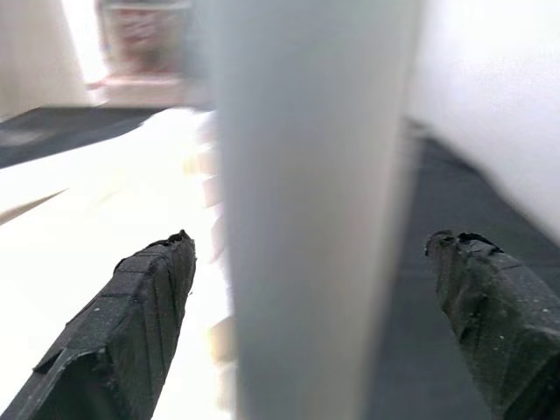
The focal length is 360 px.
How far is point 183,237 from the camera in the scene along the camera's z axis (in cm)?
10.0

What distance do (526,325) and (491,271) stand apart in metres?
0.013

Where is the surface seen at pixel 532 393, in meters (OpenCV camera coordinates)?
(0.044, 0.034, 0.062)

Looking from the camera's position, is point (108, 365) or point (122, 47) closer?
point (108, 365)

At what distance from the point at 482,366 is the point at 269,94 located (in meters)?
0.073

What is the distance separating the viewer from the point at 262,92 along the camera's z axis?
2.85 inches

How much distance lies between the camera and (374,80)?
0.070 metres

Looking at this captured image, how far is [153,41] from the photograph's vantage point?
3.078 ft

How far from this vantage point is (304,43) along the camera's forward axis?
0.218 ft

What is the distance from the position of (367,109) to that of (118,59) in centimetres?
107.4

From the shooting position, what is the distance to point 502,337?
0.226 ft

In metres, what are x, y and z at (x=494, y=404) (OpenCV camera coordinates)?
(0.042, 0.040, 0.070)

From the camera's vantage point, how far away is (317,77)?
2.75 inches

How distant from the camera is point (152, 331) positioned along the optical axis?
0.072 metres

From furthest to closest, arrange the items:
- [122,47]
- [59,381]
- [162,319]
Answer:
1. [122,47]
2. [162,319]
3. [59,381]

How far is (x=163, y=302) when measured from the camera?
0.254 ft

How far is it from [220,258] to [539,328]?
0.064 meters

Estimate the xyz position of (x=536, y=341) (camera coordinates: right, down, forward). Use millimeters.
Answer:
(44, 24, 61)

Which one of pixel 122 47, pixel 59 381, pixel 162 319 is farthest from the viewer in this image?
pixel 122 47

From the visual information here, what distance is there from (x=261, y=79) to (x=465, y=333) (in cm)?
7.3

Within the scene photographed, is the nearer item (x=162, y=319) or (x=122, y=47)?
(x=162, y=319)

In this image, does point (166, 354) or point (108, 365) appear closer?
point (108, 365)

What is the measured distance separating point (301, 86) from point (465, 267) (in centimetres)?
5.6
